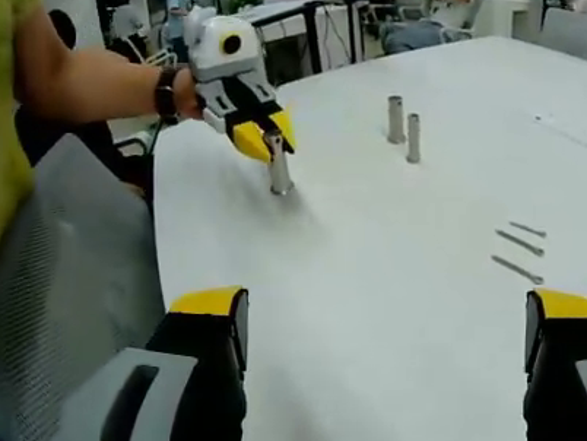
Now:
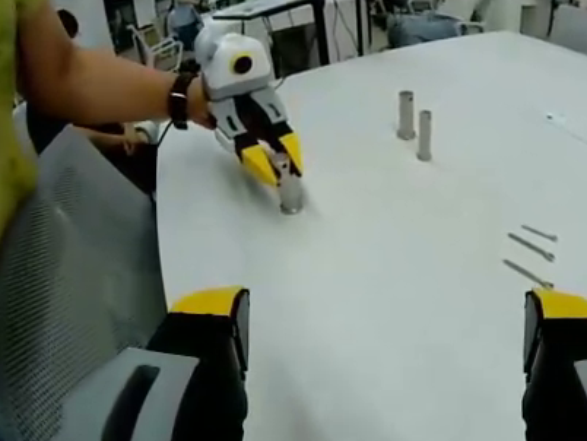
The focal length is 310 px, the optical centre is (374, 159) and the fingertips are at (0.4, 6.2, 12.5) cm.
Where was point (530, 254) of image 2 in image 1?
[519, 250]
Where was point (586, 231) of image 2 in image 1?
[577, 228]
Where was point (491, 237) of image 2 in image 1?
[480, 235]
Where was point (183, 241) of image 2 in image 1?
[181, 244]
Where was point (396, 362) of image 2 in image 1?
[390, 359]
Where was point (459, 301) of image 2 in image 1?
[449, 298]
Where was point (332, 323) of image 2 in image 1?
[327, 322]
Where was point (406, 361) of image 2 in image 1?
[400, 357]
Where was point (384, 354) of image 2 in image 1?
[378, 351]
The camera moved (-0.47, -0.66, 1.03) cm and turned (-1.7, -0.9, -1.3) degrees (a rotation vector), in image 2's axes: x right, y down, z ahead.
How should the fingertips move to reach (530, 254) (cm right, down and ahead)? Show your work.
Same point in image 1: (519, 250)
Lens distortion: too large to triangulate
Depth ≈ 25.0 cm
Right of the camera ≈ 14.4 cm
Down from the camera ≈ 8.8 cm
Offset = (right, down, depth) − fingertips = (14.4, 8.8, 25.0) − (0.4, 6.2, 12.5) = (14.0, 2.6, 12.5) cm
If I closed now, would that point be between the fingertips? no
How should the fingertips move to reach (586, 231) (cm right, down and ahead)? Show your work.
Same point in image 1: (577, 228)
Lens distortion: too large to triangulate
Depth ≈ 26.1 cm
Right of the camera ≈ 22.1 cm
Down from the camera ≈ 7.5 cm
Offset = (right, down, depth) − fingertips = (22.1, 7.5, 26.1) − (0.4, 6.2, 12.5) = (21.7, 1.3, 13.6) cm
If I closed now, would that point be between the fingertips? no
